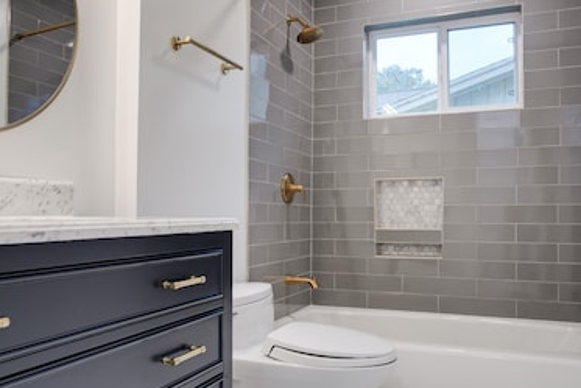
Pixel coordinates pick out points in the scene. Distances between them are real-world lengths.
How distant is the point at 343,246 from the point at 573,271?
1.35 metres

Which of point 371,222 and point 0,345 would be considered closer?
point 0,345

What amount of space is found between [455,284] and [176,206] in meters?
1.86

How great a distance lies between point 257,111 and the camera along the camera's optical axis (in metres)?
2.72

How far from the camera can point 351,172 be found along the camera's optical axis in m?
3.36

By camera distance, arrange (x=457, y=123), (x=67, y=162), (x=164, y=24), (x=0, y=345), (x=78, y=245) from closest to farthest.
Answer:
(x=0, y=345) → (x=78, y=245) → (x=67, y=162) → (x=164, y=24) → (x=457, y=123)

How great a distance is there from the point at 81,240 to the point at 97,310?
13 centimetres

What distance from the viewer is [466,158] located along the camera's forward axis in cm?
310

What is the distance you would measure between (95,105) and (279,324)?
1.46 metres

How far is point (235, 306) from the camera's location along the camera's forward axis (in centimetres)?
205

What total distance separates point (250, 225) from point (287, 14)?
134cm

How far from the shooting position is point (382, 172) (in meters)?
3.29

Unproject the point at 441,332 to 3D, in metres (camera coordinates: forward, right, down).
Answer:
(2.99, 0.89, 0.82)

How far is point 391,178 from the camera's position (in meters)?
3.26

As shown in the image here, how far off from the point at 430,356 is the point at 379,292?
96 cm

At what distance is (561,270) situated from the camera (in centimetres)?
290

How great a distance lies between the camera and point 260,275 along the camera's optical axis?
8.79ft

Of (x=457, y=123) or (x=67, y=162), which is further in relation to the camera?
(x=457, y=123)

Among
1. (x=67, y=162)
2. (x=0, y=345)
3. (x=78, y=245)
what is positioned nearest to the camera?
(x=0, y=345)

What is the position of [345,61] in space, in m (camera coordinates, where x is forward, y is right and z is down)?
(3.41, 0.36, -0.88)

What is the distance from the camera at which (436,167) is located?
10.4ft

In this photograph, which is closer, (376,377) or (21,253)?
(21,253)

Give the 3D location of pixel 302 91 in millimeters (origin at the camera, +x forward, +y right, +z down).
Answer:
(3319, 82, -662)
